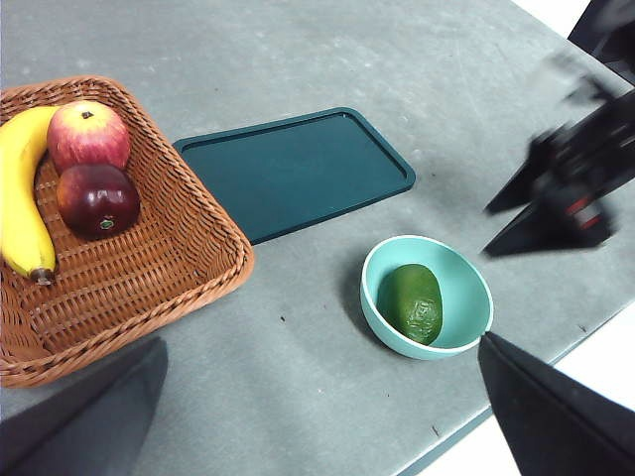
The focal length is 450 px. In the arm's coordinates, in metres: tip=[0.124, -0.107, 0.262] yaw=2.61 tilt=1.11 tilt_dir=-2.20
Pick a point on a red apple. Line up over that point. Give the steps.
Red apple: pixel (87, 134)
Spot straight below the gripper: below the picture
Error right in the picture: about -0.179 m
Error up in the picture: about 0.271 m
Picture right, in the arm's axes = (cos(yaw), sin(yaw)) = (cos(2.61), sin(2.61)) = (-0.862, 0.507)
Picture up, in the arm's axes = (-sin(yaw), cos(yaw)) = (-0.507, -0.862)
Move = error right * picture right + error up * picture up = -0.179 * (-0.862, 0.507) + 0.271 * (-0.507, -0.862) = (0.017, -0.324) m
New position = tip + move = (0.124, -0.107) + (0.017, -0.324) = (0.141, -0.431) m
Length of the move = sqrt(0.017^2 + (-0.324)^2) = 0.324 m
Already lined up (within 0.02 m)? 0.324 >= 0.02, so no
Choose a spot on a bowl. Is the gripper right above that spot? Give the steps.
Bowl: pixel (467, 288)
Spot straight below the gripper: below the picture
Error right in the picture: about 0.176 m
Error up in the picture: about 0.190 m
Picture right, in the arm's axes = (cos(yaw), sin(yaw)) = (cos(2.61), sin(2.61)) = (-0.862, 0.507)
Picture up, in the arm's axes = (-sin(yaw), cos(yaw)) = (-0.507, -0.862)
Move = error right * picture right + error up * picture up = 0.176 * (-0.862, 0.507) + 0.190 * (-0.507, -0.862) = (-0.248, -0.075) m
New position = tip + move = (0.124, -0.107) + (-0.248, -0.075) = (-0.124, -0.182) m
Length of the move = sqrt((-0.248)^2 + (-0.075)^2) = 0.259 m
Lined up (within 0.02 m)? 0.259 >= 0.02, so no
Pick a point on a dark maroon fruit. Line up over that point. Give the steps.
Dark maroon fruit: pixel (97, 197)
Spot straight below the gripper: below the picture
Error right in the picture: about -0.154 m
Error up in the picture: about 0.211 m
Picture right, in the arm's axes = (cos(yaw), sin(yaw)) = (cos(2.61), sin(2.61)) = (-0.862, 0.507)
Picture up, in the arm's axes = (-sin(yaw), cos(yaw)) = (-0.507, -0.862)
Move = error right * picture right + error up * picture up = -0.154 * (-0.862, 0.507) + 0.211 * (-0.507, -0.862) = (0.026, -0.260) m
New position = tip + move = (0.124, -0.107) + (0.026, -0.260) = (0.150, -0.367) m
Length of the move = sqrt(0.026^2 + (-0.260)^2) = 0.261 m
Already lined up (within 0.02 m)? 0.261 >= 0.02, so no
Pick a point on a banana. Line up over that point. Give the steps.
Banana: pixel (19, 197)
Spot straight below the gripper: below the picture
Error right in the picture: about -0.217 m
Error up in the picture: about 0.211 m
Picture right, in the arm's axes = (cos(yaw), sin(yaw)) = (cos(2.61), sin(2.61)) = (-0.862, 0.507)
Picture up, in the arm's axes = (-sin(yaw), cos(yaw)) = (-0.507, -0.862)
Move = error right * picture right + error up * picture up = -0.217 * (-0.862, 0.507) + 0.211 * (-0.507, -0.862) = (0.080, -0.292) m
New position = tip + move = (0.124, -0.107) + (0.080, -0.292) = (0.204, -0.399) m
Length of the move = sqrt(0.080^2 + (-0.292)^2) = 0.303 m
Already lined up (within 0.02 m)? 0.303 >= 0.02, so no
